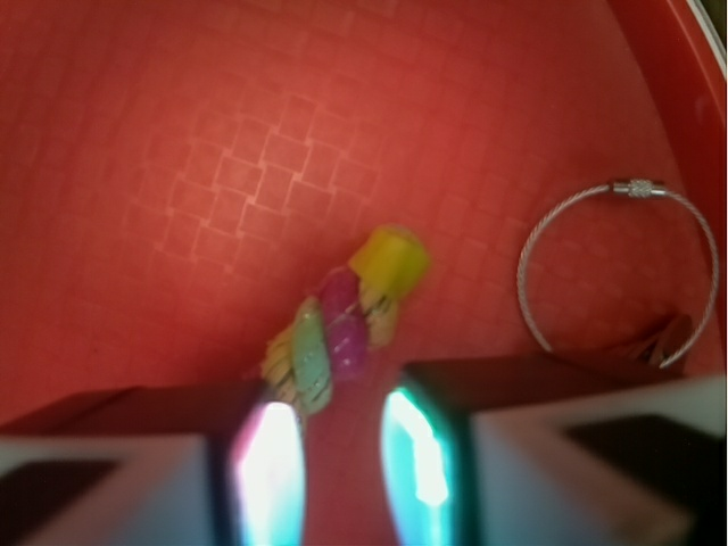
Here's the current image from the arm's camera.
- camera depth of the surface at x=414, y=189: 9.3 cm.
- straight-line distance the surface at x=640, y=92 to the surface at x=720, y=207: 3.9 cm.
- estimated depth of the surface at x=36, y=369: 8.8 cm.
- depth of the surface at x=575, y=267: 9.9 cm.
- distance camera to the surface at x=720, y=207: 9.4 cm.
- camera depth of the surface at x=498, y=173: 9.5 cm.
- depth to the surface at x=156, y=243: 8.9 cm.
